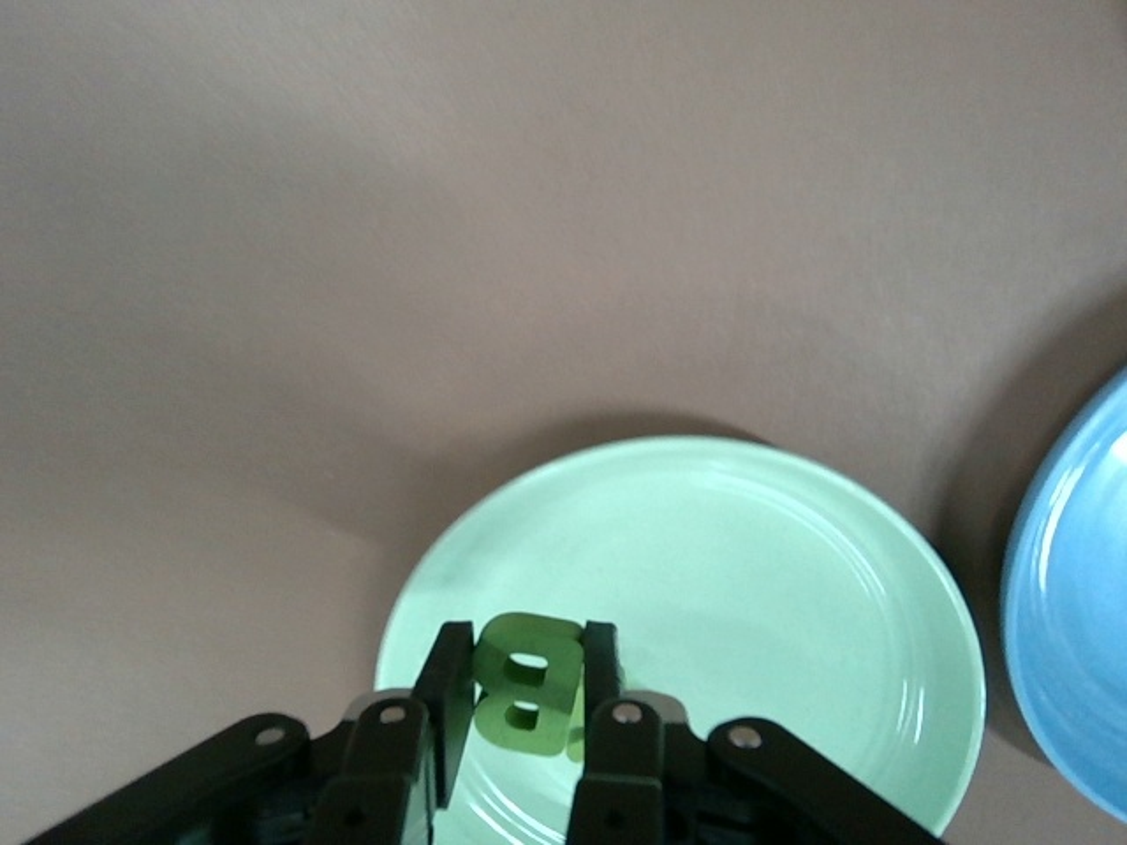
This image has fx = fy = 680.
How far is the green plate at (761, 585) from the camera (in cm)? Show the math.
Actual size ≈ 17.5 cm
Edge pixels: (444, 533), (984, 674)
Size in pixels = sqrt((984 - 444)^2 + (674 - 533)^2) = 558 px
Depth = focal length * actual size / size in pixels = 680 * 17.5 / 558 = 21.3 cm
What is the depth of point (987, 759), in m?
0.252
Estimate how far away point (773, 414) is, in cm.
22.5
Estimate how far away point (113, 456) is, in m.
0.238
